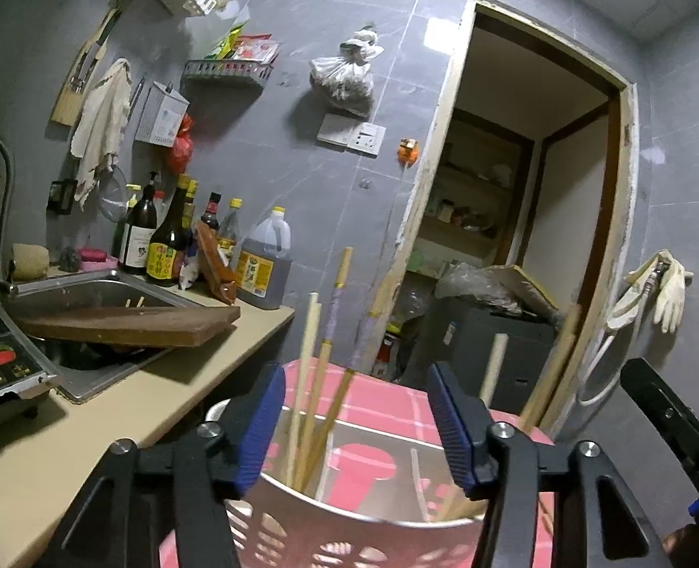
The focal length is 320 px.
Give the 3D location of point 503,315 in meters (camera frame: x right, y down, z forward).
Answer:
(0.649, 0.129, 1.210)

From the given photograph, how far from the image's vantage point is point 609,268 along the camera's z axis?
0.784m

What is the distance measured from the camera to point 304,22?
744 millimetres

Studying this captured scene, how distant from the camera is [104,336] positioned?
30.6 centimetres

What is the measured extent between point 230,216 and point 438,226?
62.40 inches

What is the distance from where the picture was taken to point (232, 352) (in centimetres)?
47.7

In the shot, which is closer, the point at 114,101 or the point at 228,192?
the point at 114,101

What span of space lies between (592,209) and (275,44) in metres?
1.467

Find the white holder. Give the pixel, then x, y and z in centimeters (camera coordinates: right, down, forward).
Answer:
(352,553), at (0.1, 13.8, 11.7)

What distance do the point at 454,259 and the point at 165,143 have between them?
1895mm

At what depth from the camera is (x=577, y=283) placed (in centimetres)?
115.2

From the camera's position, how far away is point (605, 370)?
0.774m

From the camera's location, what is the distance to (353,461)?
0.299 m

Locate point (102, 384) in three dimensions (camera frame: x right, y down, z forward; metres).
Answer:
(-0.278, 0.111, 0.259)

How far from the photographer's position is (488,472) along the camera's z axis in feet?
0.203

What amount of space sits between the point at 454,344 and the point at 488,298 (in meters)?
0.270

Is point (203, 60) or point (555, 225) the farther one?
point (555, 225)

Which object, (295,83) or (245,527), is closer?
(245,527)
